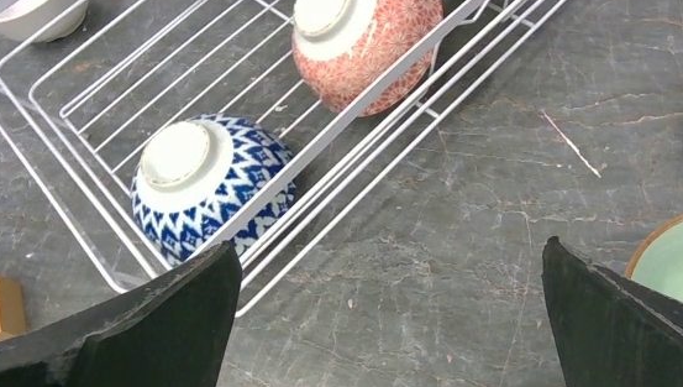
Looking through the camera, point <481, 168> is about 37 cm away.
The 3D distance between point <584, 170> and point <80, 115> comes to 44 cm.
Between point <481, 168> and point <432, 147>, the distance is 4 cm.
